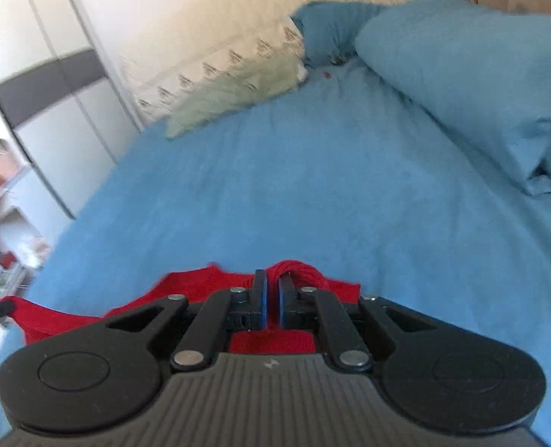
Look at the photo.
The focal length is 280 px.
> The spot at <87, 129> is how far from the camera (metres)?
roughly 1.190 m
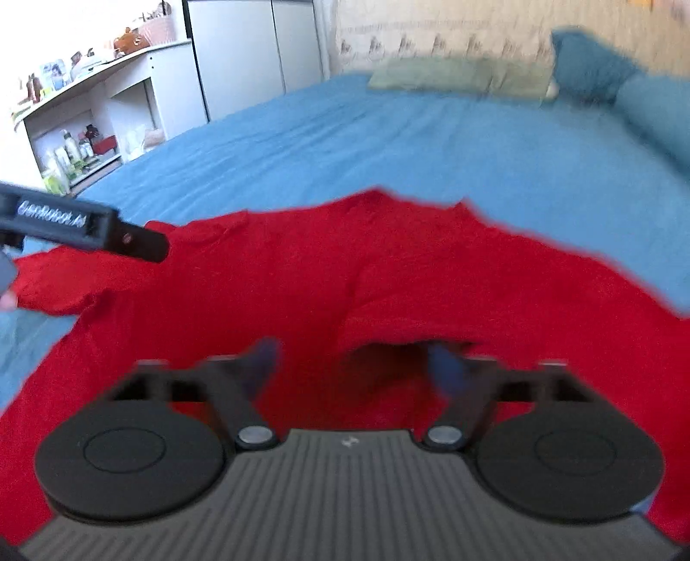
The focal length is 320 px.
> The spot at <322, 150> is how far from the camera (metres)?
roughly 0.433 m
